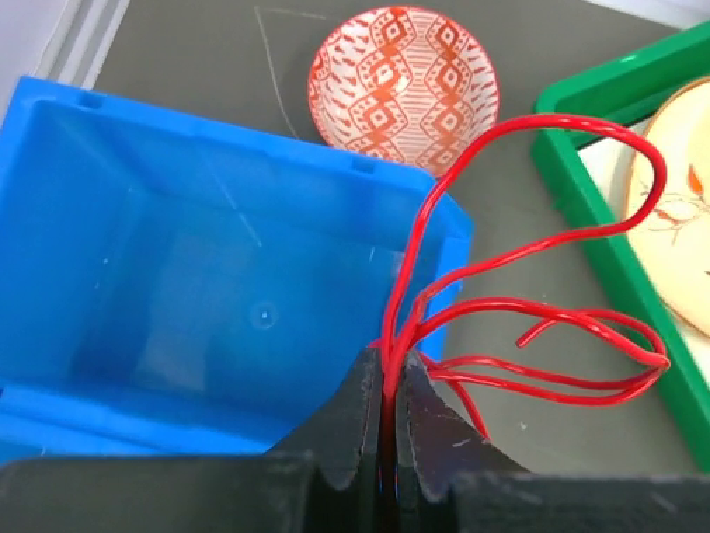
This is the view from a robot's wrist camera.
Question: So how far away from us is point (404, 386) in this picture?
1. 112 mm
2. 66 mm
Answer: 1

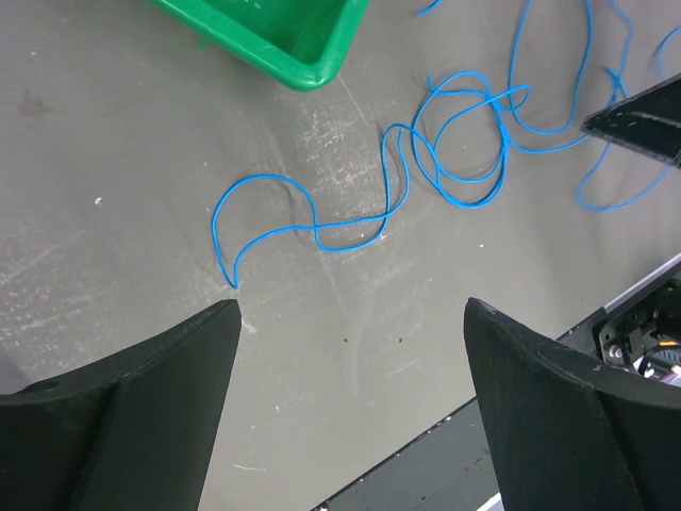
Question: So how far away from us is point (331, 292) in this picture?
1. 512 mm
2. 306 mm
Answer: 2

